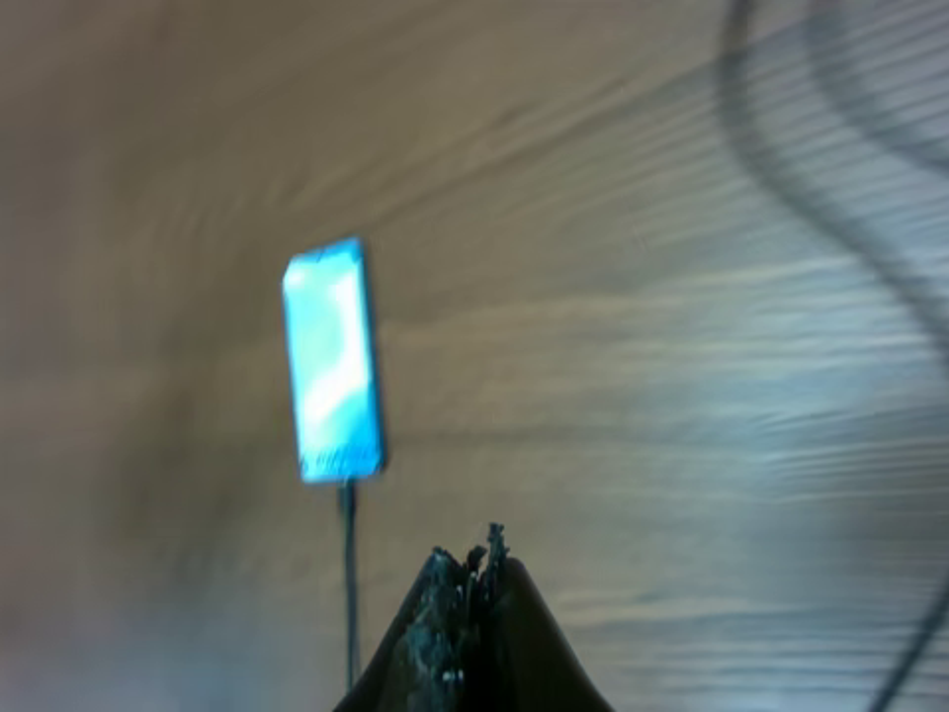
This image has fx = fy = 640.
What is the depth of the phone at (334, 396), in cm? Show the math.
Real span ≈ 16.4 cm
Edges: (319, 249), (344, 481)
Apparent span = √((344 − 319)² + (481 − 249)²) = 233 px
Depth = focal length × real span / apparent span = 640 × 16.4 / 233 = 45.0 cm
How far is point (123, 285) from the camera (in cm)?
59.5
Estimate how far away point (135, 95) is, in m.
0.598
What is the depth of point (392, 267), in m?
0.434
